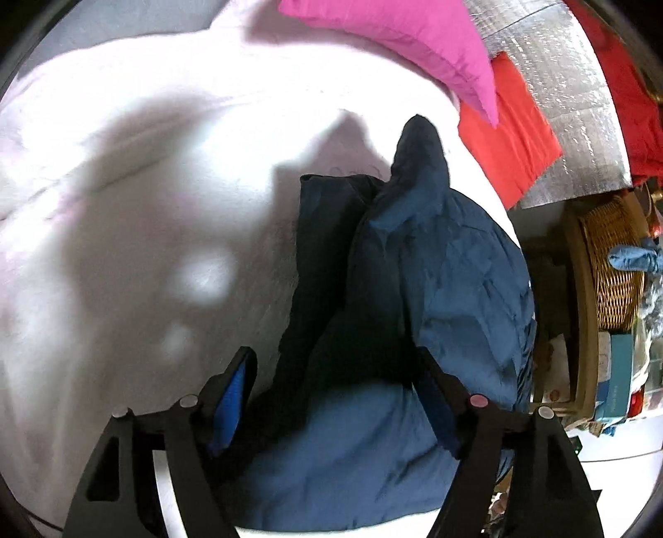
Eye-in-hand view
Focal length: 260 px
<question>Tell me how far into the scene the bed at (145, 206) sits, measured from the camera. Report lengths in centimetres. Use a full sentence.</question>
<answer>From the viewpoint of this photo, the bed at (145, 206) is 11.5 cm away.</answer>
